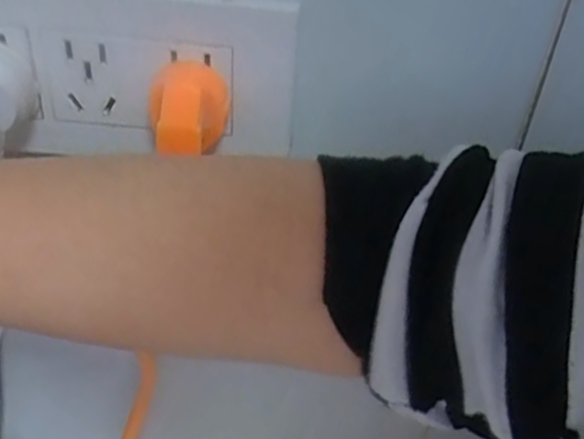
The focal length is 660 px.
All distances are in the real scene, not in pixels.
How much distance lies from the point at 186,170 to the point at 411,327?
0.079 metres

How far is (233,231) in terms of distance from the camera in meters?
0.183

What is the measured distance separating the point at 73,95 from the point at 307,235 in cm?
13.9

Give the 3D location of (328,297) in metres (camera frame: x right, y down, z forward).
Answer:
(0.010, 0.022, 0.186)

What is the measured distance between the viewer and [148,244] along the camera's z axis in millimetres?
186

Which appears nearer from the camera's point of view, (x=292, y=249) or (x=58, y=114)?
(x=292, y=249)

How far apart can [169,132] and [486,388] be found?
14.8 centimetres

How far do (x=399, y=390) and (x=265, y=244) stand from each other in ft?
0.187

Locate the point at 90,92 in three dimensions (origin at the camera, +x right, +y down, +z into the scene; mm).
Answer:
(-80, -50, 271)

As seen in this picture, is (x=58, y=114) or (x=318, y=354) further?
(x=58, y=114)

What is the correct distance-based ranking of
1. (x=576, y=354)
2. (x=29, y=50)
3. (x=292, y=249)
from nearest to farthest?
(x=576, y=354)
(x=292, y=249)
(x=29, y=50)

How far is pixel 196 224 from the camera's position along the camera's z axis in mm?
185

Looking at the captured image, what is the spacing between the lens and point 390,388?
0.189 meters

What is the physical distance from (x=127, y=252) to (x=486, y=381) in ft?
0.340

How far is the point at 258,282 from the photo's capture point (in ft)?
0.606

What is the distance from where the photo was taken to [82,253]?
18.7 centimetres

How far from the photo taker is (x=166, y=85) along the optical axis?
251mm

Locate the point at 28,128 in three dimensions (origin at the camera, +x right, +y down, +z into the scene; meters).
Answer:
(-0.109, -0.038, 0.284)

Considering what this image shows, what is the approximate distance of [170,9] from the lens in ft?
0.813

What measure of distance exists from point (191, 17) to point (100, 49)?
0.127 ft

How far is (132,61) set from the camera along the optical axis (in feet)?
0.862

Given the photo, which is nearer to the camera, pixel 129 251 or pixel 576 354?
pixel 576 354

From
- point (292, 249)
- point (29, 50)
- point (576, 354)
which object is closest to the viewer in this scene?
point (576, 354)
